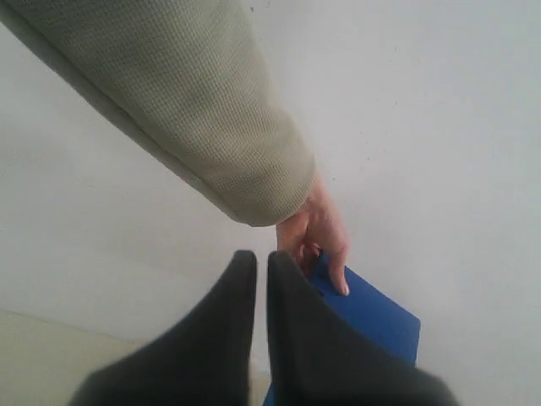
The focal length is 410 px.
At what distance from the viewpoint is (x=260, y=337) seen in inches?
28.65

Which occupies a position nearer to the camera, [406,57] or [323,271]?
[323,271]

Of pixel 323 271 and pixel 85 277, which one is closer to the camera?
pixel 323 271

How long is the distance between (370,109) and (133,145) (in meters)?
0.363

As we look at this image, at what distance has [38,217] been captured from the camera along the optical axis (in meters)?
0.661

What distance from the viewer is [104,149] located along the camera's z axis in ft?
2.129

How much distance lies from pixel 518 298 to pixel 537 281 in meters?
0.040

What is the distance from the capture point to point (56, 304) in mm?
690

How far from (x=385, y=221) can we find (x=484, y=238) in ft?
0.524

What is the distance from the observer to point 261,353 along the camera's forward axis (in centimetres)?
73.2

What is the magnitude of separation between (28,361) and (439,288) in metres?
0.625

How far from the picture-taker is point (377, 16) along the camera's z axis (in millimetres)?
574

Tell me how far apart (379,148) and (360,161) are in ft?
0.109

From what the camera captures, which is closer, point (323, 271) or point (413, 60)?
point (323, 271)

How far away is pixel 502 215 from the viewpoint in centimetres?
64.7

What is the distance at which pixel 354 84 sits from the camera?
0.596m

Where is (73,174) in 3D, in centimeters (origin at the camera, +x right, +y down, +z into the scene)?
(-30.5, -1.5, 65.3)

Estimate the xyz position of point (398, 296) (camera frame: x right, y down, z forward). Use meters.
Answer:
(0.209, 0.181, 0.674)

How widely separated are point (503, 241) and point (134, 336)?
0.619m

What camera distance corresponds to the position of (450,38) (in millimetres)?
580

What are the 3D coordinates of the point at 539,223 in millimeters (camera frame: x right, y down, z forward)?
(421, 61, 653)
